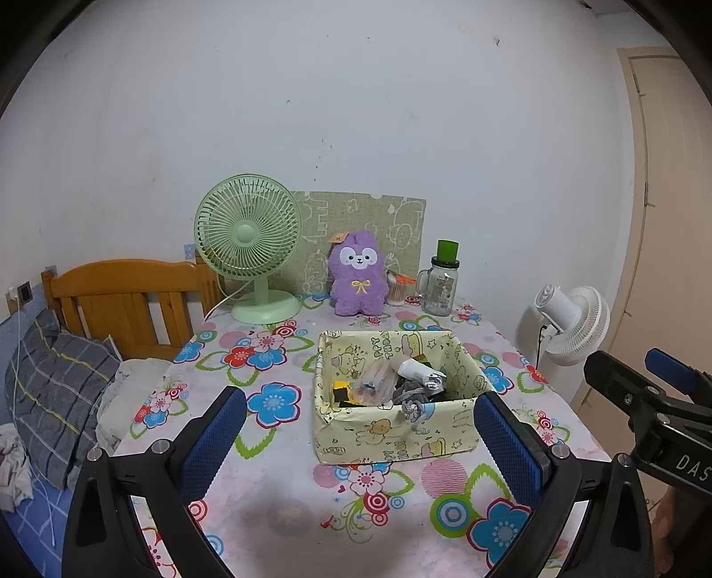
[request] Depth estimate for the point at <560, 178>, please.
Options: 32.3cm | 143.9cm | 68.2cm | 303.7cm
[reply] 68.2cm
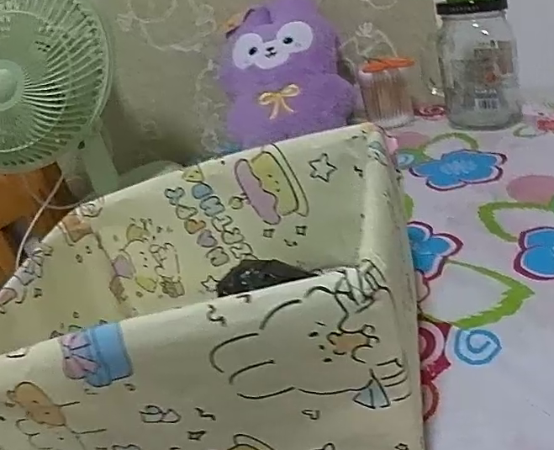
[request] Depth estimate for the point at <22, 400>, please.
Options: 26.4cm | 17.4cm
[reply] 17.4cm
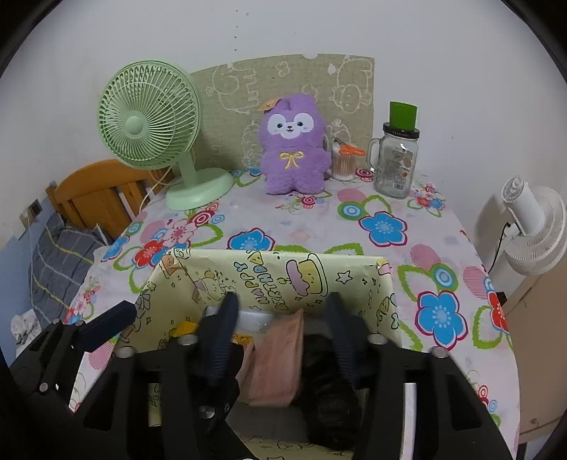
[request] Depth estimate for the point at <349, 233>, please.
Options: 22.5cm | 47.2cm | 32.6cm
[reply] 32.6cm
